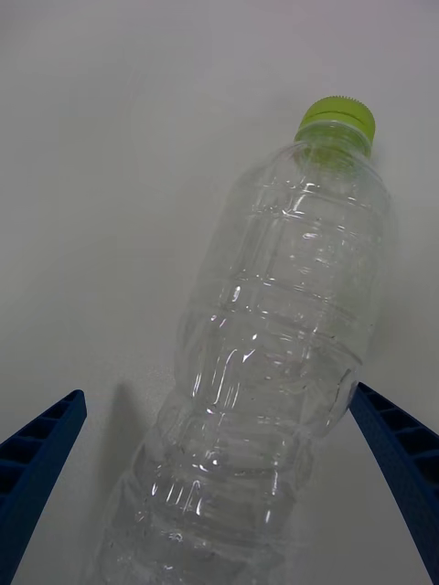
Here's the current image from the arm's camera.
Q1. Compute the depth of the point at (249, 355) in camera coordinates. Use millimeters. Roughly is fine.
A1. 105 millimetres

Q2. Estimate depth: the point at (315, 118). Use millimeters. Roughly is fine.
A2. 142 millimetres

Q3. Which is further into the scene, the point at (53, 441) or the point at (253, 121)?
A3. the point at (253, 121)

